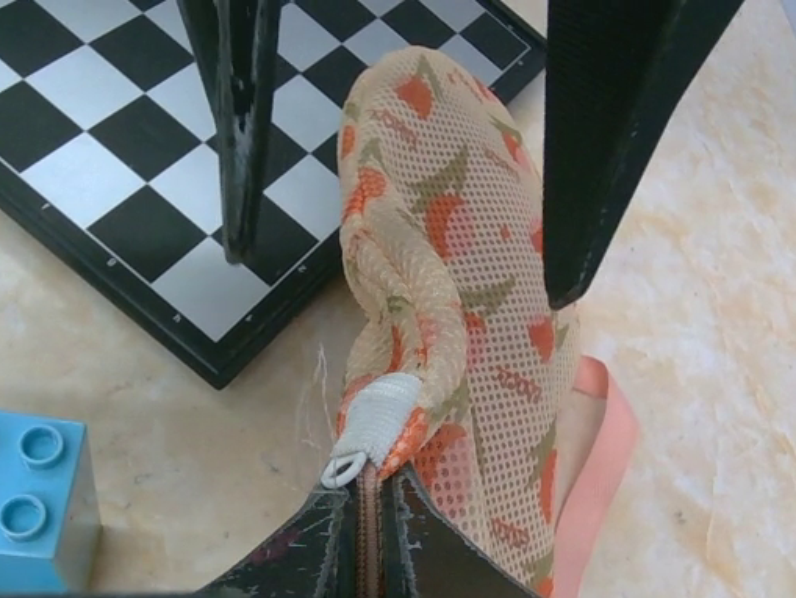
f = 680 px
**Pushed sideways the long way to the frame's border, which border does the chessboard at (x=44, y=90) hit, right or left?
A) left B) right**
B

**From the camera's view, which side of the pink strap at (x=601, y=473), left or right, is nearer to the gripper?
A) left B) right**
A

